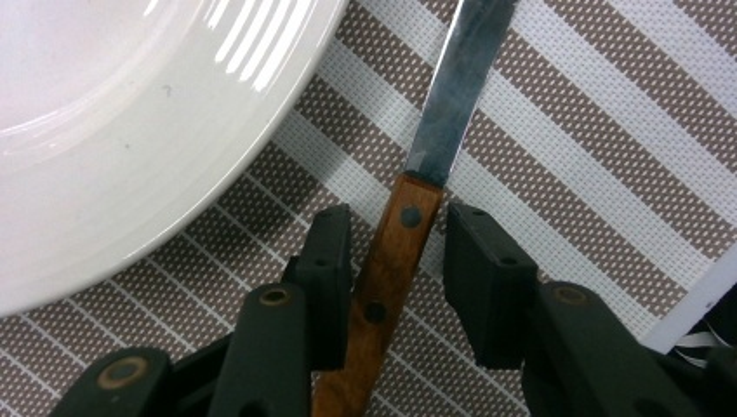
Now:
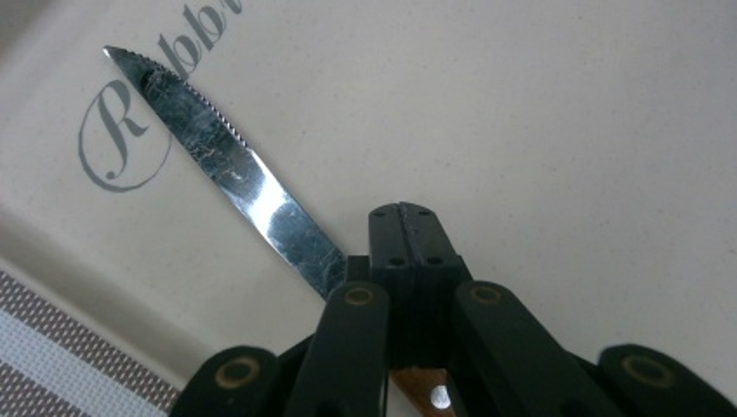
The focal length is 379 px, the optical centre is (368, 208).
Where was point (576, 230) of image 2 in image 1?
out of view
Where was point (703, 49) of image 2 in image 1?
out of view
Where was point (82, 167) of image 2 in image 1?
out of view
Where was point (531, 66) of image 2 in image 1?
out of view
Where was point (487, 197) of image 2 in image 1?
out of view
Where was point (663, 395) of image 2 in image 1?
on the gripper
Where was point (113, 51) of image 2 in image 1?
out of view
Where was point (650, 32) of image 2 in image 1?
out of view
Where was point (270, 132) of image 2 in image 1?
out of view
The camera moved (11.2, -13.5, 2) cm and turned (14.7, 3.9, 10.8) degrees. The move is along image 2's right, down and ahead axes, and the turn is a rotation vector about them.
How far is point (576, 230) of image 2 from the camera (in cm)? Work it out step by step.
In image 1: out of view, so can't triangulate
Depth ≈ 12.3 cm
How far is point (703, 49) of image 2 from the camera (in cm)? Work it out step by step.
In image 1: out of view, so can't triangulate
Depth ≈ 13.7 cm
